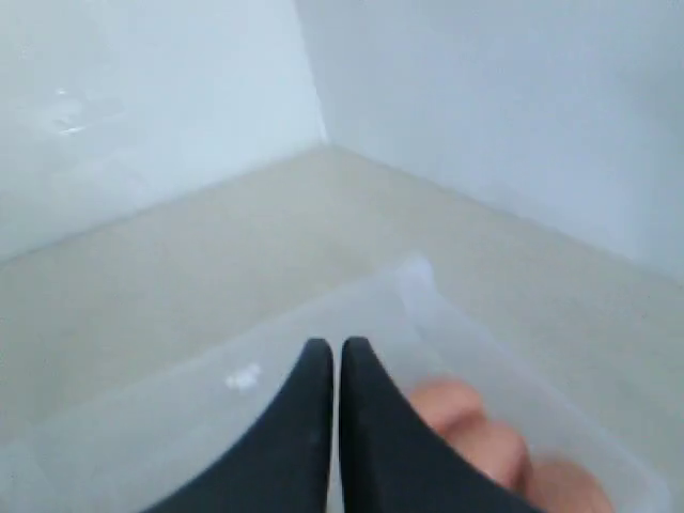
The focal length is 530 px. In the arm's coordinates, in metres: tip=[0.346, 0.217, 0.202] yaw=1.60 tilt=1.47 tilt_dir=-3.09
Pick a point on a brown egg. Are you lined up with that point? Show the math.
Brown egg: at (559, 486)
Where the gripper would land if lowered straight down: below the picture
Offset right in the picture ~ 0.082 m
Offset up in the picture ~ 0.089 m
Picture right, in the arm's axes = (cos(yaw), sin(yaw)) = (cos(1.60), sin(1.60)) = (-0.029, 1.000)
Picture up, in the arm's axes = (-sin(yaw), cos(yaw)) = (-1.000, -0.029)
Move = offset right * picture right + offset up * picture up = 0.082 * (-0.029, 1.000) + 0.089 * (-1.000, -0.029) = (-0.091, 0.079) m
New position = tip + move = (0.346, 0.217) + (-0.091, 0.079) = (0.255, 0.296) m
Length of the move = sqrt((-0.091)**2 + 0.079**2) = 0.121 m
Lined up (within 0.02 m)? 0.121 >= 0.02, so no
